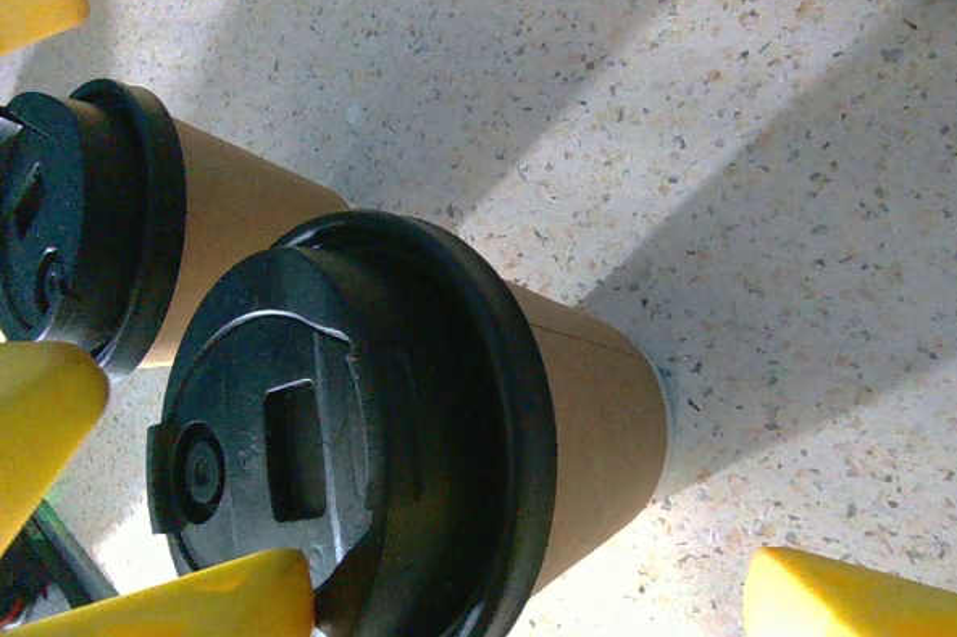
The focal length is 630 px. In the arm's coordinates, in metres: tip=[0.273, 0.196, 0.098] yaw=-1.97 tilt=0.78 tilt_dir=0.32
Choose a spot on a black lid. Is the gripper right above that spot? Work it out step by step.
Black lid: at (357, 420)
Where the gripper would land: (528, 581)
Gap right in the image ≈ -0.014 m
Gap up in the image ≈ 0.023 m
Image right, in the arm's axes = (cos(yaw), sin(yaw)) = (cos(-1.97), sin(-1.97)) = (-0.389, -0.921)
Image up, in the arm's axes = (-sin(yaw), cos(yaw)) = (0.921, -0.389)
Move = gap right × image right + gap up × image up = -0.014 × (-0.389, -0.921) + 0.023 × (0.921, -0.389) = (0.027, 0.004) m
New position = tip + move = (0.273, 0.196) + (0.027, 0.004) = (0.300, 0.200) m
Length of the move = √(0.027² + 0.004²) = 0.027 m
Lined up (within 0.02 m)? 0.027 ≥ 0.02, so no
